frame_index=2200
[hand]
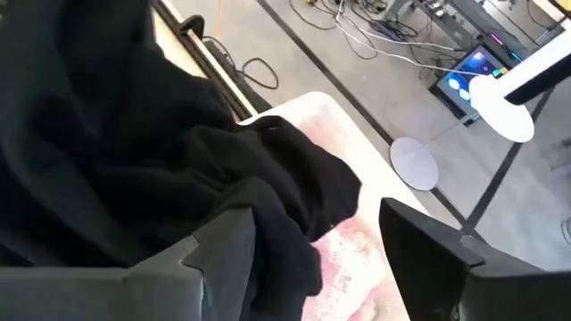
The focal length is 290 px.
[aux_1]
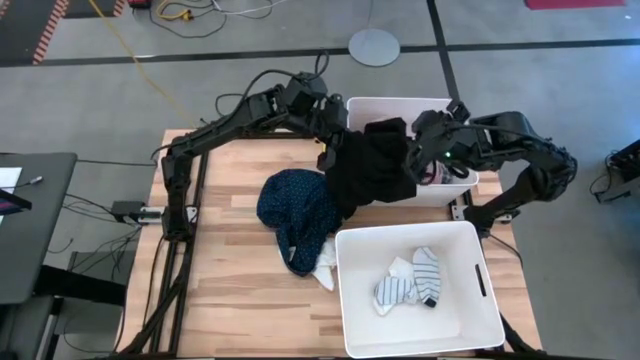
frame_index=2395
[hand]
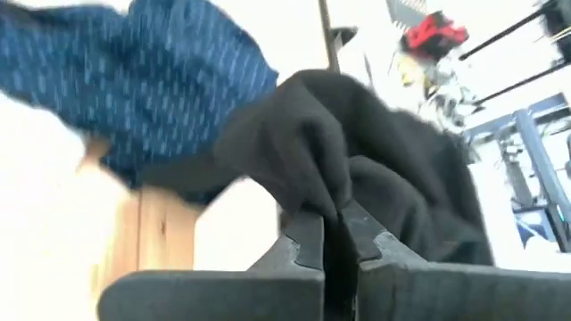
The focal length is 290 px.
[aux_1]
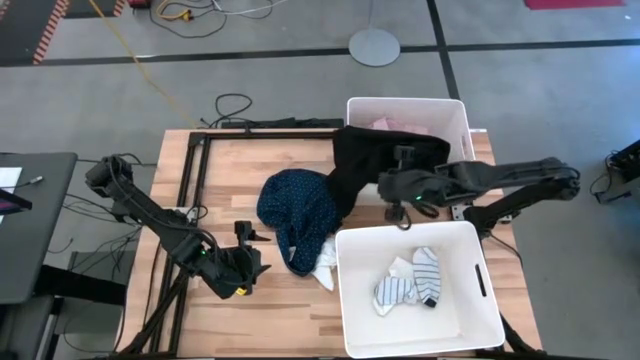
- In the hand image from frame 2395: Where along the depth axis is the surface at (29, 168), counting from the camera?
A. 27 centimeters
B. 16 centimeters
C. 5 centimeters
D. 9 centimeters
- A
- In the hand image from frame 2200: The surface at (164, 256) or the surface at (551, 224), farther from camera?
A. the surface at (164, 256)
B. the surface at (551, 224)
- B
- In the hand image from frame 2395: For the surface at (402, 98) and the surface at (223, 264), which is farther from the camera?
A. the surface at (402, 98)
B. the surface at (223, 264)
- A
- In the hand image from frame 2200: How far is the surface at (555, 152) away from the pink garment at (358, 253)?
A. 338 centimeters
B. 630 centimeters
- A
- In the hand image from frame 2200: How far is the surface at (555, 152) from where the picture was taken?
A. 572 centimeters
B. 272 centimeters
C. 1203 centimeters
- B
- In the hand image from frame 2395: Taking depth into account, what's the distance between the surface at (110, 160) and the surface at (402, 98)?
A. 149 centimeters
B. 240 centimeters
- B
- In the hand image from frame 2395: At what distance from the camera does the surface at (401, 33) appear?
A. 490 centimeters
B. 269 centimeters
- B
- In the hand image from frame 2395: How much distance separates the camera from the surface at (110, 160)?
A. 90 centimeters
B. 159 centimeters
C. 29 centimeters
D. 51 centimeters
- C
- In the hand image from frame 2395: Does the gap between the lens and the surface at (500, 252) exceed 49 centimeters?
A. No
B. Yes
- A
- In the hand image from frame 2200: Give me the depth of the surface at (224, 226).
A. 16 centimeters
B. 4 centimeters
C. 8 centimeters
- C
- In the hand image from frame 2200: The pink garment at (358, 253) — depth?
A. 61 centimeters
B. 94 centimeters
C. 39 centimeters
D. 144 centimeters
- C
